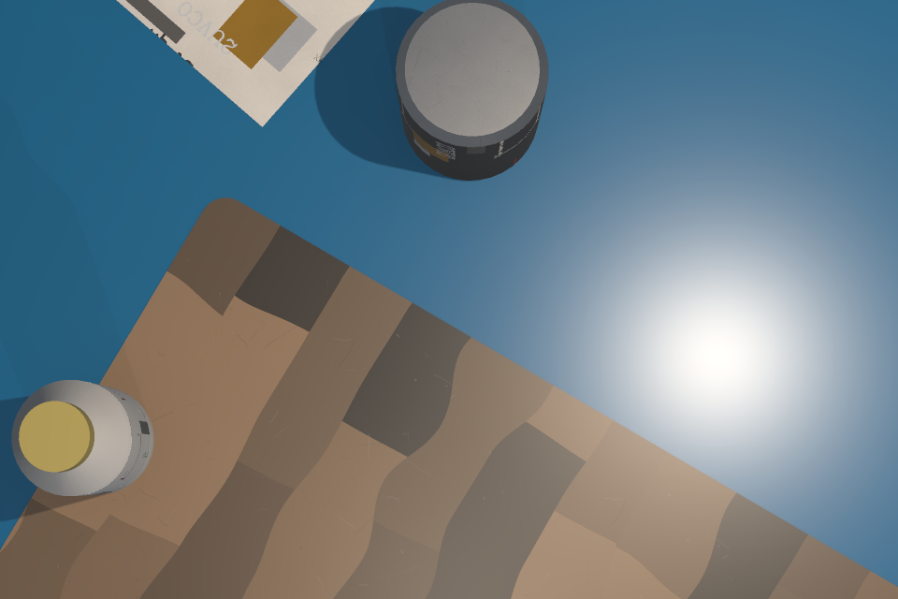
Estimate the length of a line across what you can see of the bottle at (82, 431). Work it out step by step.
Real size ≈ 4.9 cm
Edges: (82, 381), (82, 494)
Size in the image = 494 − 381 = 113 px
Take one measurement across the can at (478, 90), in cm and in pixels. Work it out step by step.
Real size ≈ 6.3 cm
Edges: (398, 90), (545, 90)
Size in the image = 545 − 398 = 147 px
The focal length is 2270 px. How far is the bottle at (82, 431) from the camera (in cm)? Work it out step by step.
Distance = focal length × real size / size in the image = 2270 × 4.9 / 113 = 98.4 cm
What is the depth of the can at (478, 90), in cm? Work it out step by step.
Distance = focal length × real size / size in the image = 2270 × 6.3 / 147 = 97.3 cm
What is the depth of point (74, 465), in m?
0.958
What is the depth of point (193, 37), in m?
1.100
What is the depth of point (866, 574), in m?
1.079
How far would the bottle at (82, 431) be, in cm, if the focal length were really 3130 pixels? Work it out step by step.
Distance = focal length × real size / size in the image = 3130 × 4.9 / 113 = 135.7 cm
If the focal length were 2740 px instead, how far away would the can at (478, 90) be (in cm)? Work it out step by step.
Distance = focal length × real size / size in the image = 2740 × 6.3 / 147 = 117.4 cm
